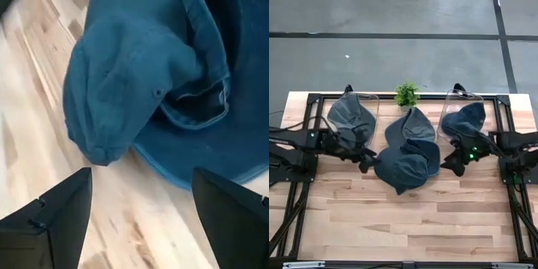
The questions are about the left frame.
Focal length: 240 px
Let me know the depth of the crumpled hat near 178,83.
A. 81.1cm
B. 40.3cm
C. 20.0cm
C
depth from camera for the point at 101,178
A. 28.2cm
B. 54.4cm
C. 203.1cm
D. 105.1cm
A
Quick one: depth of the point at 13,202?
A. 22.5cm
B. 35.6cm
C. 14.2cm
B
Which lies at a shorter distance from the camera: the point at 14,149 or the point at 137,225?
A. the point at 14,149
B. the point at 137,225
B
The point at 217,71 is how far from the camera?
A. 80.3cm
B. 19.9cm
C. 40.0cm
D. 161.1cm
B
